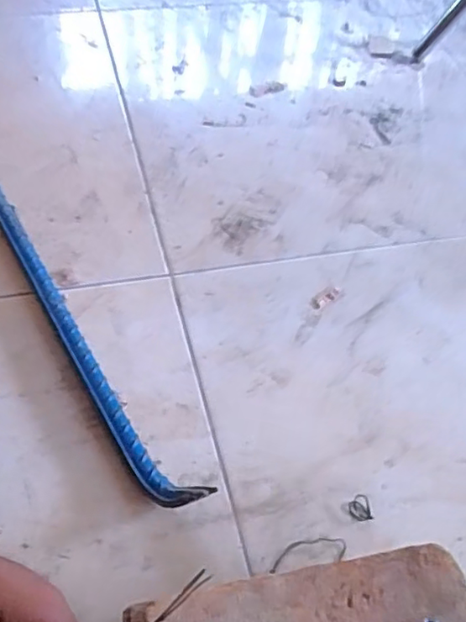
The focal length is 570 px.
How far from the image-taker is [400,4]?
95.1 cm

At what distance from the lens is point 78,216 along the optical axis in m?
0.626

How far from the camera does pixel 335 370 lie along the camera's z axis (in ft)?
1.819

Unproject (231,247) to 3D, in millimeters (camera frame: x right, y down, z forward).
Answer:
(-3, -68, 631)

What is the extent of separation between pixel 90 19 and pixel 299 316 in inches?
22.02

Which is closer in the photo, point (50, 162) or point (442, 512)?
point (442, 512)

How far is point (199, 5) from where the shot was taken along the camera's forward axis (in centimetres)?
88.2

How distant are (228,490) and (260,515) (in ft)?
0.108

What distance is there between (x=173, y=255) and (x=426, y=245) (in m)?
0.283

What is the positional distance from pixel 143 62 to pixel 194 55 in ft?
0.229

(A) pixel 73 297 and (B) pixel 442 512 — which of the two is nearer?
(B) pixel 442 512

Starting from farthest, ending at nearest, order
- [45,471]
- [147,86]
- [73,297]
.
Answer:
[147,86], [73,297], [45,471]

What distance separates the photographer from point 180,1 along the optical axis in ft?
2.889

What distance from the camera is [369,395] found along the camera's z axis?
1.783ft

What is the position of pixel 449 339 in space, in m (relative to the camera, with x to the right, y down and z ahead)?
(0.214, 0.029, 0.588)

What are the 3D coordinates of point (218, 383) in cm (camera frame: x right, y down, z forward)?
(-1.4, 6.9, 53.2)

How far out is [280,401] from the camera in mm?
531

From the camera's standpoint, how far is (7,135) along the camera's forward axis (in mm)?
686

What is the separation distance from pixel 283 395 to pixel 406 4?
0.730 meters

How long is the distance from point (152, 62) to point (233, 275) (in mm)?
372

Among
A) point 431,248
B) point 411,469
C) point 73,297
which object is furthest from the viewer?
point 431,248

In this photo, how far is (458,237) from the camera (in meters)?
0.675

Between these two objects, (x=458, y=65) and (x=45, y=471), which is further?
(x=458, y=65)
